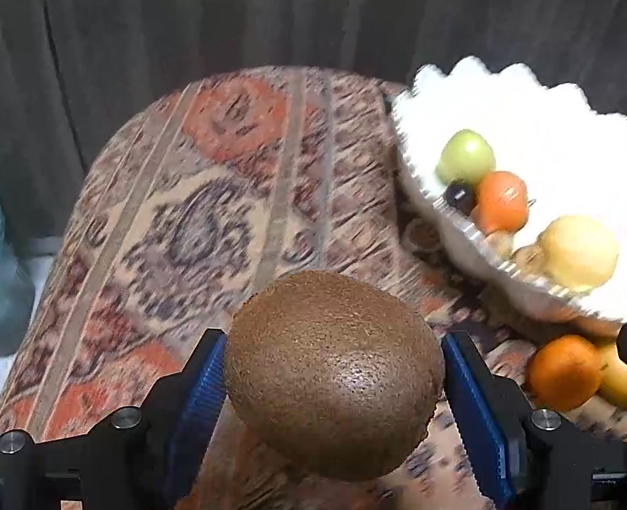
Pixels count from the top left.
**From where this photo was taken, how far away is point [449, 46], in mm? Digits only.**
523

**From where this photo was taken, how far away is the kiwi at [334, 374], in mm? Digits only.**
91

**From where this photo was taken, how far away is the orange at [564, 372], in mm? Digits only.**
201

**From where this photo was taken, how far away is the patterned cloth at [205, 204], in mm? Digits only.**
287

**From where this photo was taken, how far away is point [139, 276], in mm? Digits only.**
244

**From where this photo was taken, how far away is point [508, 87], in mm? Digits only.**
353

